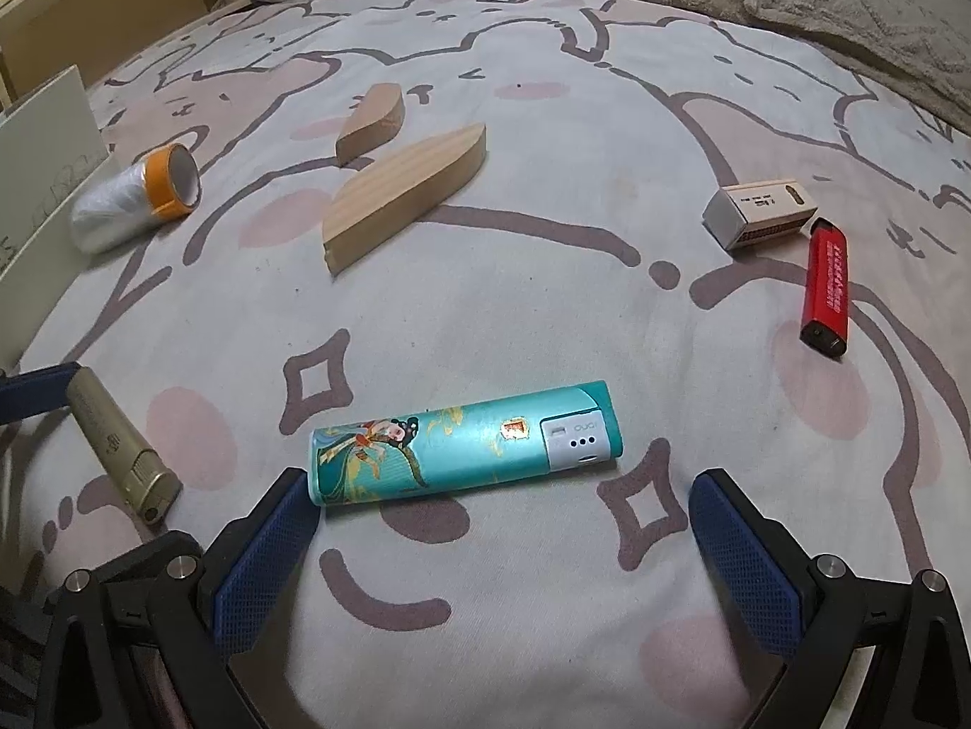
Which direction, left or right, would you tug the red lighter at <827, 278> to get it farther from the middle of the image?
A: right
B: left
A

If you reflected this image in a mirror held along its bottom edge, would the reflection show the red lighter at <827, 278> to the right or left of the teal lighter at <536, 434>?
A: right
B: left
A

